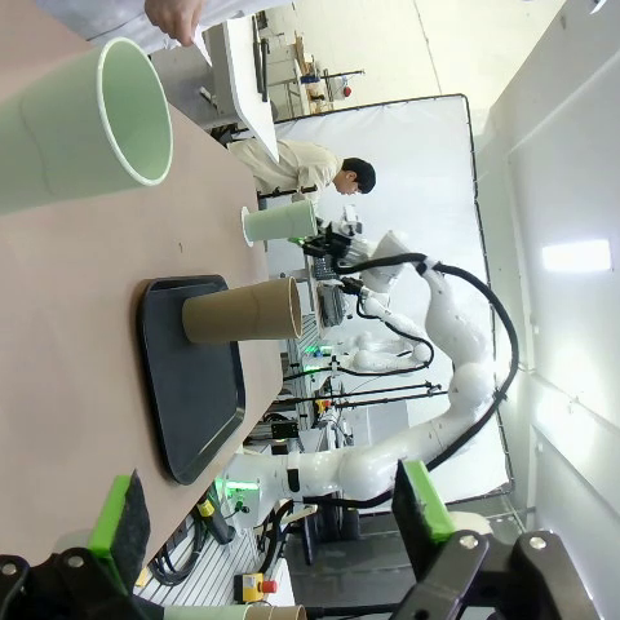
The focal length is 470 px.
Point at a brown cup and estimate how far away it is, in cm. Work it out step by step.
Position in the image: (262, 310)
Endpoints: (239, 288), (243, 340)
Span in pixels = sqrt((243 - 239)**2 + (340 - 288)**2) = 52 px
Actual span ~ 6.9 cm
Distance = focal length * actual span / span in pixels = 470 * 6.9 / 52 = 62.4 cm
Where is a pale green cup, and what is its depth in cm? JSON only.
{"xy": [84, 132], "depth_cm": 19.8}
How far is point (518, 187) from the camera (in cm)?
359.0
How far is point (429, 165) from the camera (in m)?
3.430
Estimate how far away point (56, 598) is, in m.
0.089
